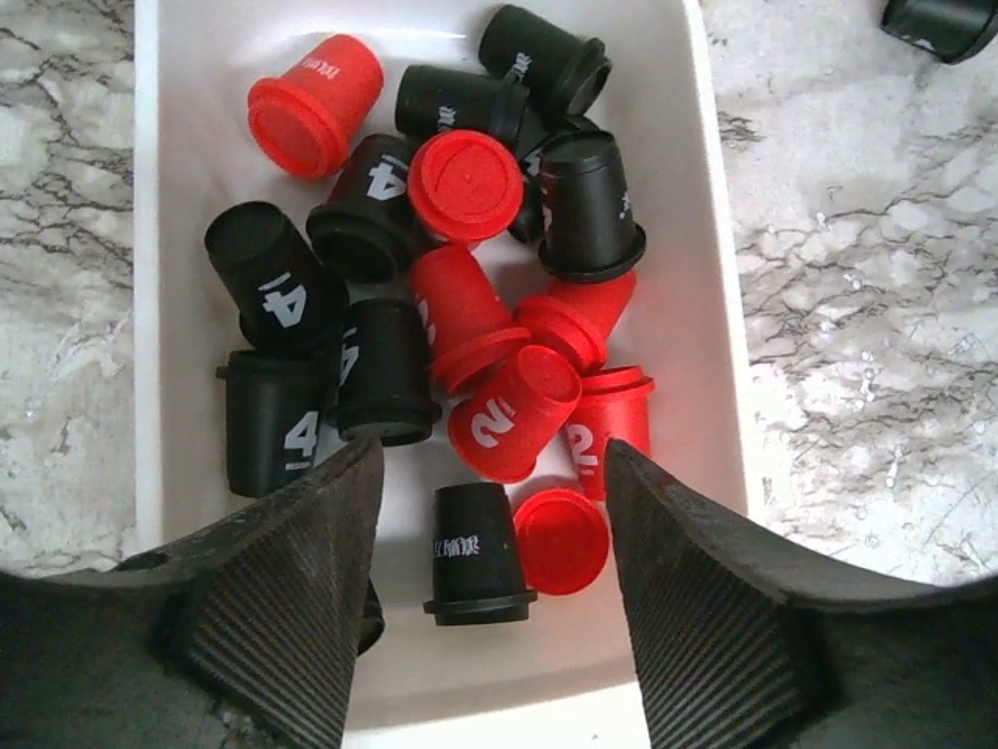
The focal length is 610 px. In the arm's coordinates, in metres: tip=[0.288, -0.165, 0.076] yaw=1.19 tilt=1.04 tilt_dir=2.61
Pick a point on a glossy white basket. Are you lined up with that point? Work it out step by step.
Glossy white basket: pixel (555, 671)
Where the gripper would land if lowered straight down: (434, 455)
Offset right in the image: about 0.027 m
Offset up in the image: about -0.060 m
Image right, in the arm's axes = (cos(yaw), sin(yaw)) = (cos(1.19), sin(1.19)) = (0.372, 0.928)
Image up, in the arm's axes = (-sin(yaw), cos(yaw)) = (-0.928, 0.372)
Move = offset right * image right + offset up * image up = 0.027 * (0.372, 0.928) + (-0.060) * (-0.928, 0.372) = (0.066, 0.003) m
Target = tip + move = (0.288, -0.165) + (0.066, 0.003) = (0.354, -0.162) m
Distance to move = sqrt(0.066^2 + 0.003^2) = 0.066 m
Lined up (within 0.02 m)? 0.066 >= 0.02, so no
